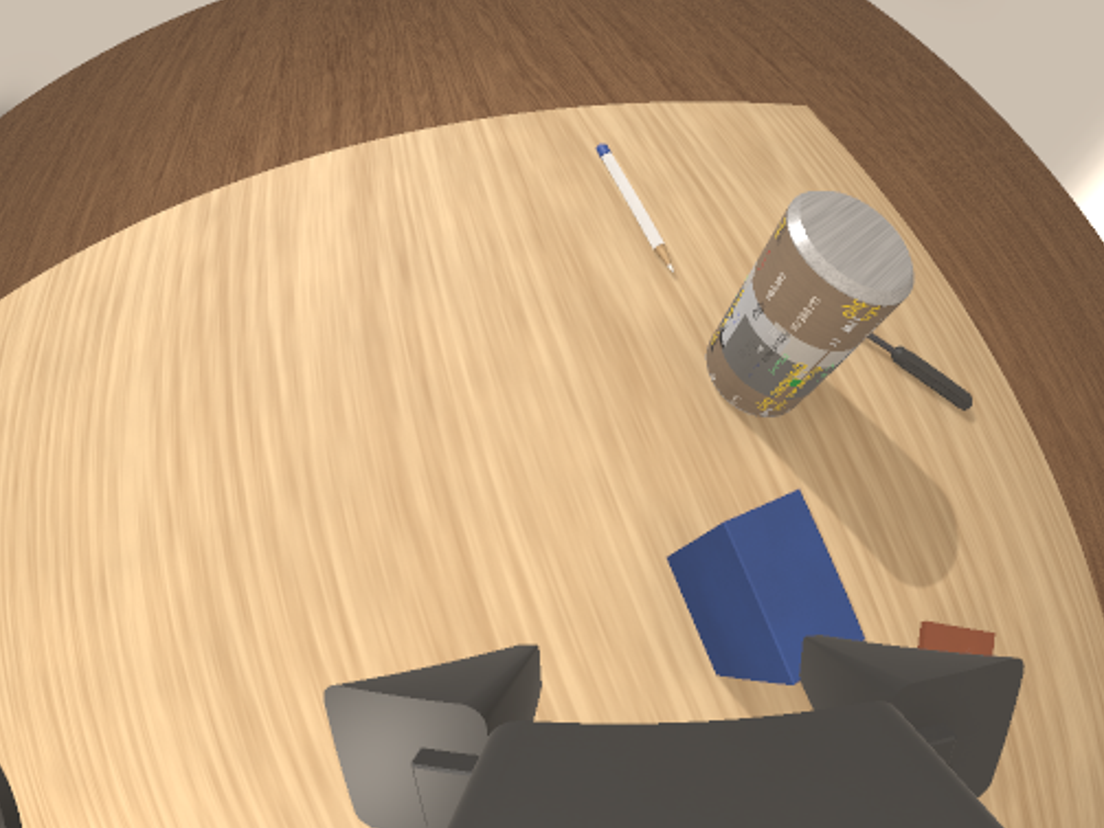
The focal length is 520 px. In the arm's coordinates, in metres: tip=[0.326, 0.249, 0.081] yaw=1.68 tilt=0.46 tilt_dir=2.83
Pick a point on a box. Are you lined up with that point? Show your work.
Box: pixel (762, 591)
Going straight down, the gripper lands at: (605, 654)
Error right in the picture: about 0.045 m
Error up in the picture: about 0.022 m
Picture right, in the arm's axes = (cos(yaw), sin(yaw)) = (cos(1.68), sin(1.68)) = (-0.109, 0.994)
Picture up, in the arm's axes = (-sin(yaw), cos(yaw)) = (-0.994, -0.109)
Move = error right * picture right + error up * picture up = 0.045 * (-0.109, 0.994) + 0.022 * (-0.994, -0.109) = (-0.027, 0.042) m
Target = tip + move = (0.326, 0.249) + (-0.027, 0.042) = (0.299, 0.291) m
Distance to move = sqrt((-0.027)^2 + 0.042^2) = 0.050 m
Lined up (within 0.02 m)? 0.050 >= 0.02, so no
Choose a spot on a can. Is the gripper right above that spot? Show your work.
Can: pixel (808, 301)
Going straight down, the gripper lands at: (605, 654)
Error right in the picture: about 0.070 m
Error up in the picture: about 0.136 m
Picture right, in the arm's axes = (cos(yaw), sin(yaw)) = (cos(1.68), sin(1.68)) = (-0.109, 0.994)
Picture up, in the arm's axes = (-sin(yaw), cos(yaw)) = (-0.994, -0.109)
Move = error right * picture right + error up * picture up = 0.070 * (-0.109, 0.994) + 0.136 * (-0.994, -0.109) = (-0.143, 0.055) m
Target = tip + move = (0.326, 0.249) + (-0.143, 0.055) = (0.183, 0.304) m
Distance to move = sqrt((-0.143)^2 + 0.055^2) = 0.153 m
Lined up (within 0.02 m)? 0.153 >= 0.02, so no
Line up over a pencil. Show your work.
Pencil: pixel (635, 205)
Going straight down, the gripper lands at: (605, 654)
Error right in the picture: about 0.019 m
Error up in the picture: about 0.281 m
Picture right, in the arm's axes = (cos(yaw), sin(yaw)) = (cos(1.68), sin(1.68)) = (-0.109, 0.994)
Picture up, in the arm's axes = (-sin(yaw), cos(yaw)) = (-0.994, -0.109)
Move = error right * picture right + error up * picture up = 0.019 * (-0.109, 0.994) + 0.281 * (-0.994, -0.109) = (-0.281, -0.012) m
Target = tip + move = (0.326, 0.249) + (-0.281, -0.012) = (0.045, 0.237) m
Distance to move = sqrt((-0.281)^2 + (-0.012)^2) = 0.281 m
Lined up before the move (within 0.02 m)? 0.281 >= 0.02, so no
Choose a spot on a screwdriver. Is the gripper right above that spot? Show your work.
Screwdriver: pixel (927, 374)
Going straight down, the gripper lands at: (605, 654)
Error right in the picture: about 0.227 m
Error up in the picture: about 0.167 m
Picture right, in the arm's axes = (cos(yaw), sin(yaw)) = (cos(1.68), sin(1.68)) = (-0.109, 0.994)
Picture up, in the arm's axes = (-sin(yaw), cos(yaw)) = (-0.994, -0.109)
Move = error right * picture right + error up * picture up = 0.227 * (-0.109, 0.994) + 0.167 * (-0.994, -0.109) = (-0.191, 0.207) m
Target = tip + move = (0.326, 0.249) + (-0.191, 0.207) = (0.135, 0.456) m
Distance to move = sqrt((-0.191)^2 + 0.207^2) = 0.282 m
Lined up (within 0.02 m)? 0.282 >= 0.02, so no
